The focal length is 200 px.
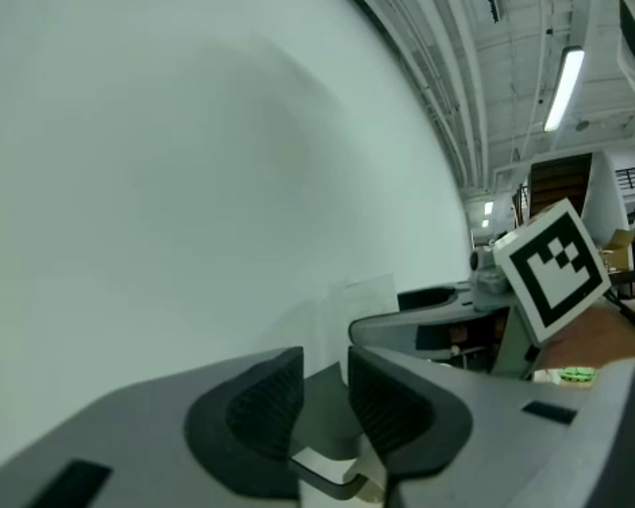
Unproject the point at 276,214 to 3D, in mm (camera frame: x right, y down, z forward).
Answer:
(-41, -40, 199)

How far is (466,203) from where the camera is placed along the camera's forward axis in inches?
149.52

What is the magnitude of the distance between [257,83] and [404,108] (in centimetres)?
89.0

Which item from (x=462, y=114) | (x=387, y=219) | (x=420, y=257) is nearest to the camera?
(x=387, y=219)

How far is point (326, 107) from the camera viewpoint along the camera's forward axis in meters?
0.29

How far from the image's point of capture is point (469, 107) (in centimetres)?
129.8

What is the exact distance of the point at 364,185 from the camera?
346 mm

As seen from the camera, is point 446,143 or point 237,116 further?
point 446,143

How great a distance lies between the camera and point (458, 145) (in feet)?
6.29

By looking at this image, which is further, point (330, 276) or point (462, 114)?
point (462, 114)

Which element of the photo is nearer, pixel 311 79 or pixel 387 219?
pixel 311 79

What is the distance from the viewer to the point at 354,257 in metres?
0.29

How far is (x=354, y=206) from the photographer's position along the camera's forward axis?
0.31 metres

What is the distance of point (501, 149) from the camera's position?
1.93m

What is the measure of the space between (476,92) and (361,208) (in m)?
1.81

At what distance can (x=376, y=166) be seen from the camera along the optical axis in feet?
1.31

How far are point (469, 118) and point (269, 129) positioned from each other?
212.0cm

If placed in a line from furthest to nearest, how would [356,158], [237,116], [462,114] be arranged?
[462,114] → [356,158] → [237,116]

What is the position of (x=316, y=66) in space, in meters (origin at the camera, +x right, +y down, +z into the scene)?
(-0.003, -0.337, 0.288)

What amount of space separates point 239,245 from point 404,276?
1.277ft

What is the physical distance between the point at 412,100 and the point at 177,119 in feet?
4.78

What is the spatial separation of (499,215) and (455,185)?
3738 mm

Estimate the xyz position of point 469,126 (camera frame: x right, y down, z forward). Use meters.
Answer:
(1.439, -1.214, 1.460)
